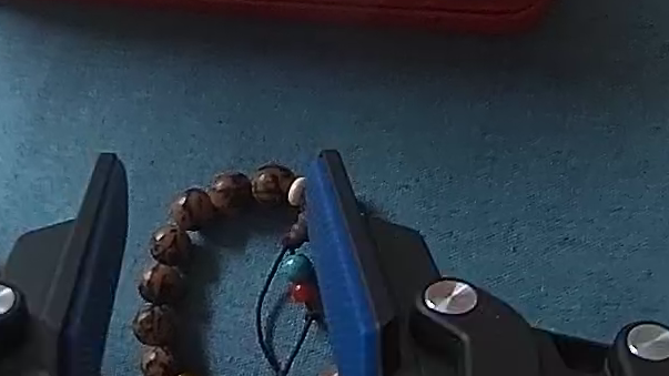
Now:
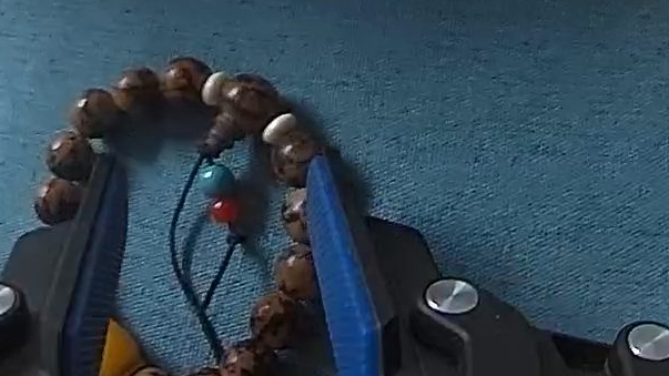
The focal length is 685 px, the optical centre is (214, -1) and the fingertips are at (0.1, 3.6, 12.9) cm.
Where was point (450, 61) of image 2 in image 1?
[493, 169]
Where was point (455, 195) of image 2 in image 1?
[494, 280]
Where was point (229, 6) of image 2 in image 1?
[308, 120]
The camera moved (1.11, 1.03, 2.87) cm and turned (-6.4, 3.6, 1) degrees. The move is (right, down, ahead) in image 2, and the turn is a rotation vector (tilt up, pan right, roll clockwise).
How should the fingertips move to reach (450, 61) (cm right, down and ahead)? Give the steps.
Same point in image 1: (493, 169)
Lens distortion: too large to triangulate
Estimated depth ≈ 14.0 cm
Right of the camera ≈ 5.1 cm
Down from the camera ≈ 1.3 cm
From the fingertips = (right, down, depth) - fingertips = (5.1, 1.3, 14.0) - (0.1, 3.6, 12.9) = (5.0, -2.3, 1.1) cm
Between the fingers? no
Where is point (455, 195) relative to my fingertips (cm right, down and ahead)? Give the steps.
Same point in image 1: (494, 280)
Lens distortion: too large to triangulate
Estimated depth ≈ 12.7 cm
Right of the camera ≈ 4.8 cm
Down from the camera ≈ 3.9 cm
From the fingertips = (right, down, depth) - fingertips = (4.8, 3.9, 12.7) - (0.1, 3.6, 12.9) = (4.7, 0.3, -0.2) cm
Between the fingers? maybe
